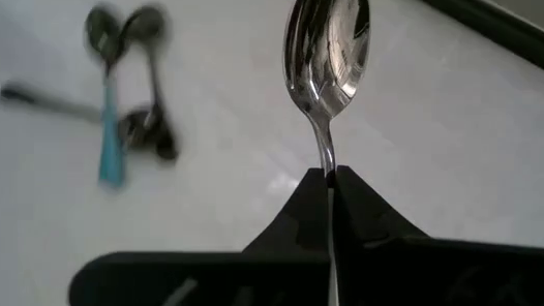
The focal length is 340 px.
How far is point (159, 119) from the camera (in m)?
0.285
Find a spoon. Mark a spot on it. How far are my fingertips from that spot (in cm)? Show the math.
Where the fingertips would meet: at (317, 183), depth: about 10.9 cm
Spoon: at (327, 35), depth: about 11.3 cm
Ahead = object depth - fingertip depth = 11.3 - 10.9 = 0.4 cm
Right of the fingertips: about 0.4 cm
Down from the fingertips: about -4.9 cm
Straight-line distance = sqrt(ahead^2 + right^2 + down^2) = sqrt(0.4^2 + 0.4^2 + (-4.9)^2) = 4.9 cm
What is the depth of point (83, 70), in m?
0.318
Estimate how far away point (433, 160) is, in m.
0.265
